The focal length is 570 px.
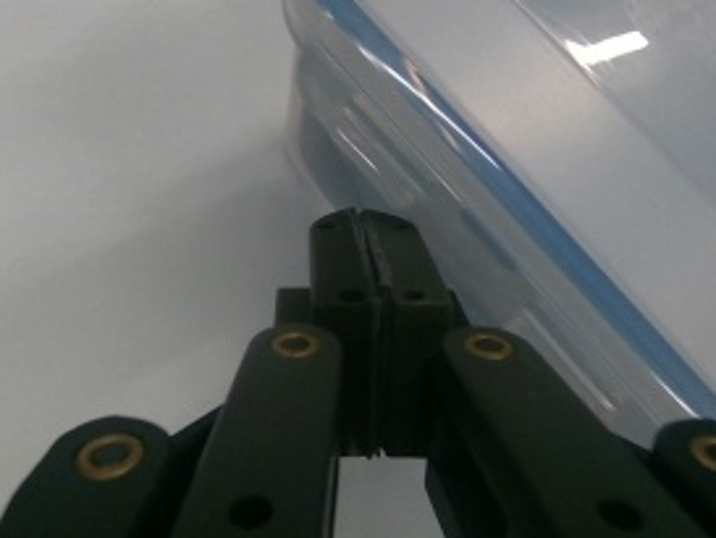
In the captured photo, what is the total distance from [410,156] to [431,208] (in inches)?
0.40

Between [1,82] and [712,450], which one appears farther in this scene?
[1,82]

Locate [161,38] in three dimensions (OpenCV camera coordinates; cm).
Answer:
(-5.4, -6.3, 15.3)

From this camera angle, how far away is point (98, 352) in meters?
0.13

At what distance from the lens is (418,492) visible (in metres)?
0.14

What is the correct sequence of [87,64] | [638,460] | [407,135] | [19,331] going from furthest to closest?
[87,64], [19,331], [407,135], [638,460]

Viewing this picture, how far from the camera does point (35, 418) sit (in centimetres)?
12.1

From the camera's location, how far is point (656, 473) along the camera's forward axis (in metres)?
0.06

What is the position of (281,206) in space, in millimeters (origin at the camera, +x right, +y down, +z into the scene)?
(-20, -16, 147)

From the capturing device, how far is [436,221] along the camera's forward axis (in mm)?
103

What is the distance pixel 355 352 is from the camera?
0.281 feet

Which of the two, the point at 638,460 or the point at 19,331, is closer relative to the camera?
the point at 638,460

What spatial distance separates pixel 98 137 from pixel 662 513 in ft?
0.46

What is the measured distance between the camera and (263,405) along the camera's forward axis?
66 mm

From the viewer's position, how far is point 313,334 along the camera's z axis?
0.08m

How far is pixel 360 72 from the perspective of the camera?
0.309 feet

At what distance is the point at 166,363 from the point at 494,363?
0.08m

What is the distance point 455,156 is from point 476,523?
5.4 cm

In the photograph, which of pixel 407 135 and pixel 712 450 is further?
pixel 407 135

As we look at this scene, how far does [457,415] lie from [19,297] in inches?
4.22

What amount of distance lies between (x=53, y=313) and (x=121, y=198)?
0.03 m

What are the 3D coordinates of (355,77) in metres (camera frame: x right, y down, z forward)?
(-0.001, -0.032, 0.095)

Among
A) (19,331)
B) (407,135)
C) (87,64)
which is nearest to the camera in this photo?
(407,135)
